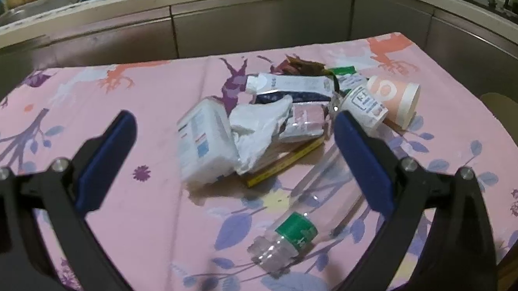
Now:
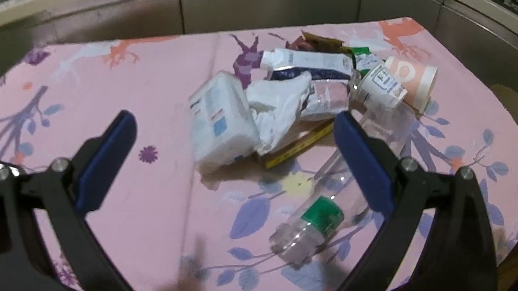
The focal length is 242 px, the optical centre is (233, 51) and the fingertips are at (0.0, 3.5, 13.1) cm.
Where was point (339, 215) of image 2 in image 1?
[311, 229]
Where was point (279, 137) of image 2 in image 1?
[256, 158]
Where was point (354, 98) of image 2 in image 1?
[335, 118]
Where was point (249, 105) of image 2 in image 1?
[231, 129]
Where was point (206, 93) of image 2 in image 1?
[191, 118]
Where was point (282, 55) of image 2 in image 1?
[266, 80]
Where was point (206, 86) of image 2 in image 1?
[192, 112]
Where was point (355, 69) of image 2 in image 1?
[337, 90]
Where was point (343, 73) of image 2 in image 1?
[323, 95]
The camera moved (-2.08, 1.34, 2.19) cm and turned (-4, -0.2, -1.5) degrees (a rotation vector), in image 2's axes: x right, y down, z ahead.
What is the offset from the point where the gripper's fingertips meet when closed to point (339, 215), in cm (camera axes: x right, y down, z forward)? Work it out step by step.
Match in image 1: (311, 229)
Lens distortion: too large to triangulate
Estimated depth ≈ 14.5 cm
Right of the camera ≈ 8.3 cm
Down from the camera ≈ 13.0 cm
From the fingertips = (right, down, depth) - fingertips = (8.3, 13.0, 14.5) - (0.0, 3.5, 13.1) = (8.3, 9.5, 1.4) cm
Between the fingers? no
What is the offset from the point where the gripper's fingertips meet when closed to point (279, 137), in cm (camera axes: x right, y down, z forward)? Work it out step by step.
Match in image 1: (256, 158)
Lens distortion: too large to triangulate
Estimated depth ≈ 20.4 cm
Right of the camera ≈ 4.1 cm
Down from the camera ≈ 7.7 cm
From the fingertips = (right, down, depth) - fingertips = (4.1, 7.7, 20.4) - (0.0, 3.5, 13.1) = (4.1, 4.2, 7.3) cm
Between the fingers? no
